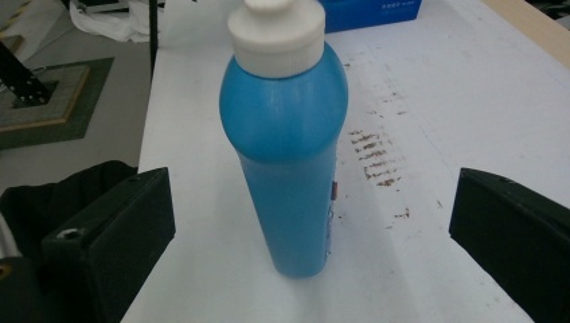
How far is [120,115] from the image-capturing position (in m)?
1.358

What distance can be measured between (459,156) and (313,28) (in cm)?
25.4

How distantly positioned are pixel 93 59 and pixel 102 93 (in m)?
0.344

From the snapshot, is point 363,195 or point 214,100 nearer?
point 363,195

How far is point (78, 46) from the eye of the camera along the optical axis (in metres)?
1.746

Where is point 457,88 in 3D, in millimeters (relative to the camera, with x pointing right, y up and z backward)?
(202, 85, -339)

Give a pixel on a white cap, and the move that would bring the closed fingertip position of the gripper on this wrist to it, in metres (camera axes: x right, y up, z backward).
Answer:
[276, 34], offset (-0.011, 0.044, 0.027)

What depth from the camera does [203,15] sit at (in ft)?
1.609

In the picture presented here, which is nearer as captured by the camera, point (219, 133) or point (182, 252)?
point (182, 252)

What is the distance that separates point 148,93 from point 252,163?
59.60 inches

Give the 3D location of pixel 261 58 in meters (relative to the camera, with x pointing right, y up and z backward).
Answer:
(-0.007, 0.032, -0.090)

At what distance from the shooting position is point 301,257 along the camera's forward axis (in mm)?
190

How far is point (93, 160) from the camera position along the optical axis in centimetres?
120.6

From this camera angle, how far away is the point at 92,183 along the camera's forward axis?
15.36 inches

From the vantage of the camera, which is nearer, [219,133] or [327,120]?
[327,120]

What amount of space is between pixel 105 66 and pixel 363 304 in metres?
1.846

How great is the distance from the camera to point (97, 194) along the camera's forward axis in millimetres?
386

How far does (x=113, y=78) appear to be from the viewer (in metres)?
1.530
